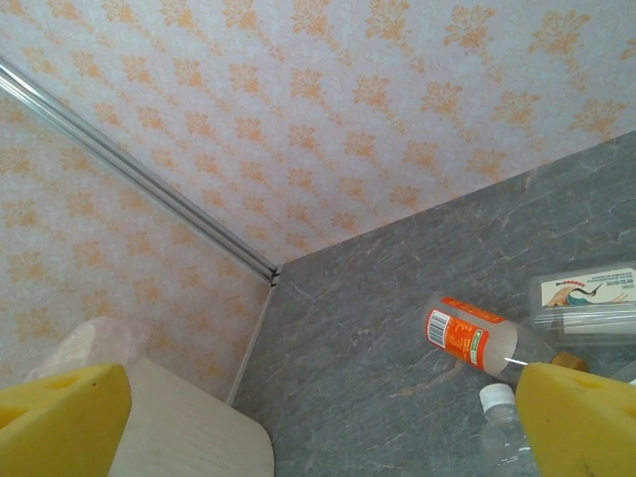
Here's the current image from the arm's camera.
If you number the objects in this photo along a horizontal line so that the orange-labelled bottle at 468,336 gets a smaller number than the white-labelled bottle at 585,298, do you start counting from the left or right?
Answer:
Left
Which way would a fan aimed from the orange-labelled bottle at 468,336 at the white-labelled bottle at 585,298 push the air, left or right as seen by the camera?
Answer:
Right
